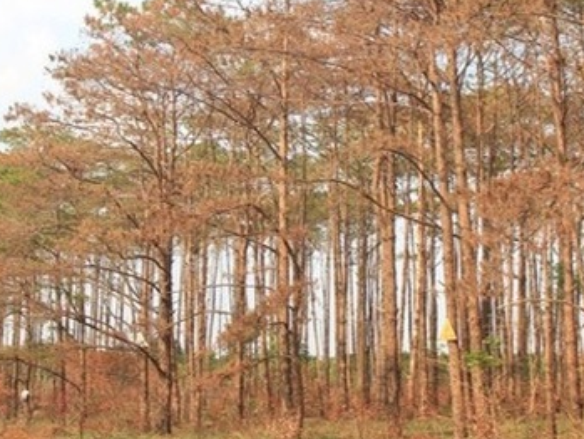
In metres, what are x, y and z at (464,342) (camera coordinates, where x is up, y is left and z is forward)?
(-3.17, -4.45, 25.50)

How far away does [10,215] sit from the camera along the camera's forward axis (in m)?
30.1

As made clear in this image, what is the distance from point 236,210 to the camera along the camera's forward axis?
24315 millimetres

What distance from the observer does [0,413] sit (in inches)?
1768

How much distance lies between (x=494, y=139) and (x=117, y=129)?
34.6 feet

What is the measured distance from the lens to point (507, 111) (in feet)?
97.9

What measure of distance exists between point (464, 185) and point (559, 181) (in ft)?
14.4

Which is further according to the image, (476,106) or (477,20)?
(476,106)

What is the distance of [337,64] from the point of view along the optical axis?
19588 millimetres

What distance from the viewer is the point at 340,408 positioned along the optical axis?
112 ft

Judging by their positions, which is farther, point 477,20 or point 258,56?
point 258,56

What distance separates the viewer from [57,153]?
26.0m

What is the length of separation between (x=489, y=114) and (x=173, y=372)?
1233 centimetres

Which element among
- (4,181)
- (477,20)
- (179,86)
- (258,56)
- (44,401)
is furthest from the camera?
(44,401)

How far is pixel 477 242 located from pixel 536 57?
8.18 meters

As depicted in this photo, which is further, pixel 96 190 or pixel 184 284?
pixel 184 284

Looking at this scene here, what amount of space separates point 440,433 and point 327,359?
22735mm

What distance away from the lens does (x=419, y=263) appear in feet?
104

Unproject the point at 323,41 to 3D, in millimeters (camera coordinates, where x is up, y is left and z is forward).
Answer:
(3636, -648, 19380)

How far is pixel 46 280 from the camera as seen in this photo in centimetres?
2848

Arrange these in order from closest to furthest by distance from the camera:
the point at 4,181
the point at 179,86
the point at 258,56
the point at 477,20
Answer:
the point at 477,20 < the point at 258,56 < the point at 179,86 < the point at 4,181

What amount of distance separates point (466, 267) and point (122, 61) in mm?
11128

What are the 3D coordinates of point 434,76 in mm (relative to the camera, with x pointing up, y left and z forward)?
(2950, -2917, 19750)
